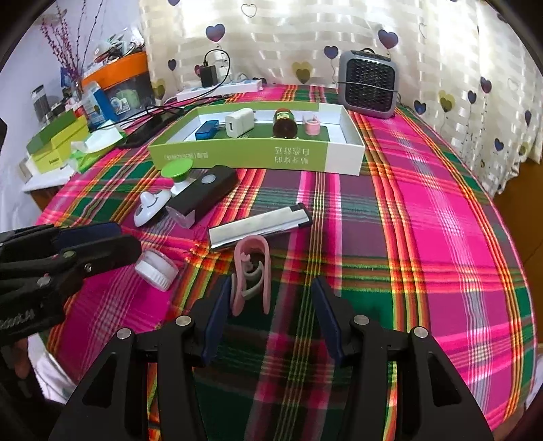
1. Determine whether the point at <334, 194> is positioned at a distance of less than 40 centimetres from the camera. Answer yes or no.
Yes
2. What's the distance from my viewpoint to the point at <132, 128>? Round it.
39 centimetres
3. Tell me if the point at <271, 308> is beyond 5 centimetres from the camera. Answer yes or no.
Yes
4. Now determine: the point at <359, 176> or the point at <259, 52>, which is farther from the camera?
The point at <259, 52>
5. What's the 3D distance the point at <359, 176> to the point at <259, 52>? Round it.
55 centimetres
6. At what distance from the camera does the point at <399, 325> appear? Round it.
10 centimetres
